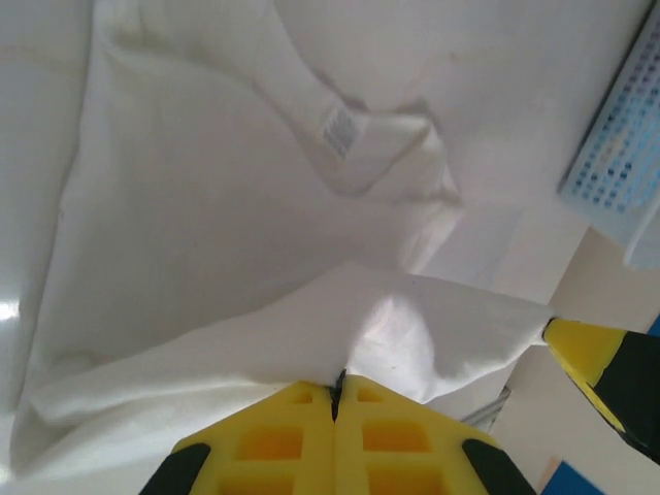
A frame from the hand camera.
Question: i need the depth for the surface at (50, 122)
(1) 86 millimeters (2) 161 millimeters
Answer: 2

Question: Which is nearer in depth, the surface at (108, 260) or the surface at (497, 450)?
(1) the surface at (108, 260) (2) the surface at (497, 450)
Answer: 2

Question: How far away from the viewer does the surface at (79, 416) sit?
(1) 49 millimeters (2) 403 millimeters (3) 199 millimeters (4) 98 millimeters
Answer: 3

